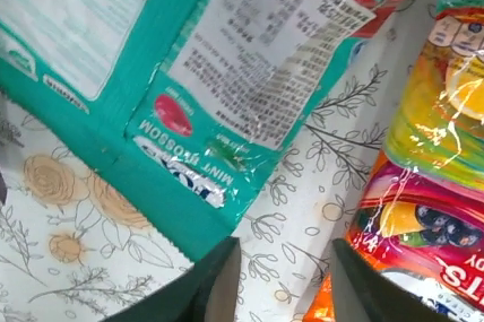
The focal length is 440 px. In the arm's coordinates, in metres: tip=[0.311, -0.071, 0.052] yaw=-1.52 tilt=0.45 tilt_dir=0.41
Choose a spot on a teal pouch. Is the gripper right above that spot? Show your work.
Teal pouch: pixel (174, 44)
Going straight down, the gripper lands at: (303, 190)
Error right in the image ≈ -0.042 m
Error up in the image ≈ 0.062 m
Image right, in the arm's axes = (cos(yaw), sin(yaw)) = (cos(-1.52), sin(-1.52)) = (0.051, -0.999)
Image up, in the arm's axes = (-sin(yaw), cos(yaw)) = (0.999, 0.051)
Move = error right · image right + error up · image up = -0.042 · (0.051, -0.999) + 0.062 · (0.999, 0.051) = (0.060, 0.045) m
Target = tip + move = (0.311, -0.071) + (0.060, 0.045) = (0.371, -0.026) m
Length of the move = √(0.060² + 0.045²) = 0.075 m
Lined up (within 0.02 m)? 0.075 ≥ 0.02, so no
